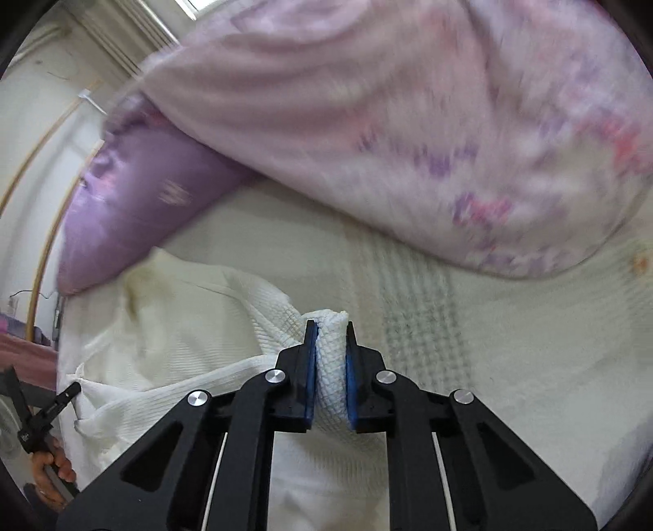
distance from the pink floral quilt at (408, 135) to pixel (321, 164)?
A: 16.1cm B: 3.5cm C: 7.5cm D: 1.6cm
C
Depth of pixel (292, 175) from the viewer?
A: 8.6cm B: 13.3cm C: 20.7cm
C
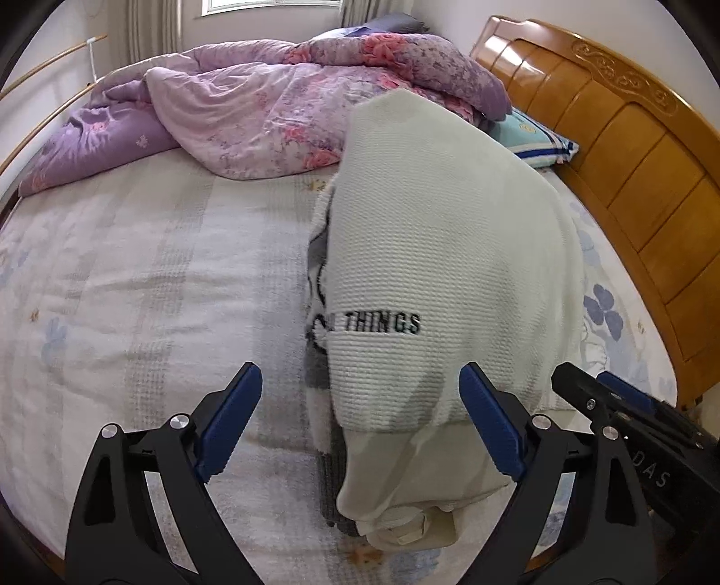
distance from pixel (551, 135) to pixel (258, 433)?
A: 110.5cm B: 426.6cm C: 217.1cm D: 56.2cm
A
Depth of pixel (158, 186) from the viewer?
A: 10.7cm B: 43.2cm C: 86.9cm D: 21.5cm
B
